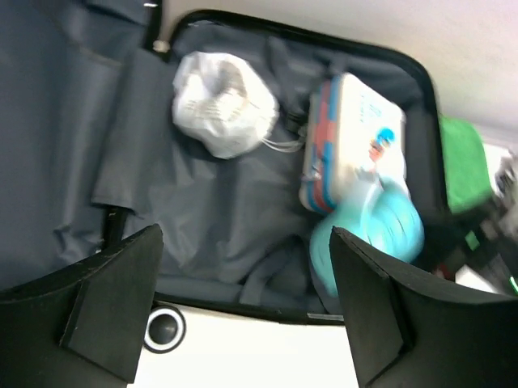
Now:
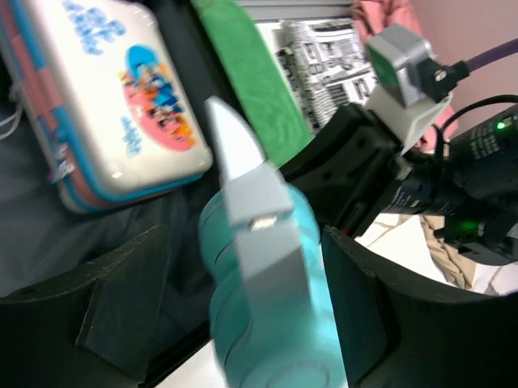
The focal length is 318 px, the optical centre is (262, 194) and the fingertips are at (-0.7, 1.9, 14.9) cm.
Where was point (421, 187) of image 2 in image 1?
out of view
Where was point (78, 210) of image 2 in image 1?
[306, 206]
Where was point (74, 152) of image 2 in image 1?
[324, 168]
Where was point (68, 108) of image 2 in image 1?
[334, 144]
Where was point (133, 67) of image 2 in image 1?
[377, 136]
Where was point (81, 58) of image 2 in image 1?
[354, 122]
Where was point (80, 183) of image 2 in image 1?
[319, 188]
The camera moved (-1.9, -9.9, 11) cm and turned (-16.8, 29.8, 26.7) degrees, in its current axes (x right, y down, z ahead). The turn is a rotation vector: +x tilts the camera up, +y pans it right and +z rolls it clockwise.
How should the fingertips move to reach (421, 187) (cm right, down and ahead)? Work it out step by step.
Same point in image 1: out of view, so can't triangulate
Depth ≈ 24.2 cm
Right of the camera = (x − centre x) × depth ÷ focal length = (421 − 262) × 24.2 ÷ 318 = 12.1 cm
Down from the camera = (y − centre y) × depth ÷ focal length = (187 − 194) × 24.2 ÷ 318 = -0.5 cm
Offset = (right, down, depth) − fingertips = (12.1, -0.5, 24.2) − (-0.7, 1.9, 14.9) = (12.8, -2.4, 9.3) cm
Between the fingers? no
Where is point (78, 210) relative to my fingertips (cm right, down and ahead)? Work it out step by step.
Same point in image 1: (306, 206)
Lens distortion: small
Without the rotation = (306, 206) rotated by (16.8, -29.8, -26.7) degrees = (115, 128)
Parallax in y = 128 − 210 = -82 px
Pixels from centre = 128 − 194 = -66 px
Depth = (focal length × move down − pixels from centre × move ahead) ÷ parallax = (318 × (-9.9) − (-66) × 11) ÷ (-82) = (-3148.2 − (-726)) ÷ (-82) = -2422.2 ÷ (-82) = 29.5 cm
Right of the camera = (x − centre x) × depth ÷ focal length = (78 − 262) × 29.5 ÷ 318 = -17.1 cm
Down from the camera = (y − centre y) × depth ÷ focal length = (210 − 194) × 29.5 ÷ 318 = 1.5 cm
Offset = (right, down, depth) − fingertips = (-17.1, 1.5, 29.5) − (-0.7, 1.9, 14.9) = (-16.4, -0.4, 14.6) cm
Between the fingers? no
